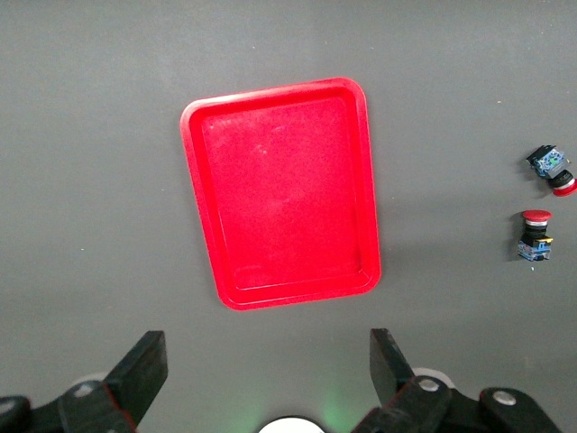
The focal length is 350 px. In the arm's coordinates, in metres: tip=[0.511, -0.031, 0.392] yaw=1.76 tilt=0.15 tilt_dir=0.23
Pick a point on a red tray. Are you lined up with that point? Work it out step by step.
Red tray: pixel (284, 193)
Going straight down, the gripper lands at: (282, 199)
Error right in the picture ≈ 0.003 m
Error up in the picture ≈ 0.009 m
Picture right, in the arm's axes = (cos(yaw), sin(yaw)) = (cos(1.76), sin(1.76)) = (-0.188, 0.982)
Picture up, in the arm's axes = (-sin(yaw), cos(yaw)) = (-0.982, -0.188)
Move = error right × picture right + error up × picture up = 0.003 × (-0.188, 0.982) + 0.009 × (-0.982, -0.188) = (-0.009, 0.001) m
New position = tip + move = (0.511, -0.031) + (-0.009, 0.001) = (0.502, -0.030) m
Length of the move = √((-0.009)² + 0.001²) = 0.009 m
Lined up (within 0.02 m)? 0.009 < 0.02, so yes
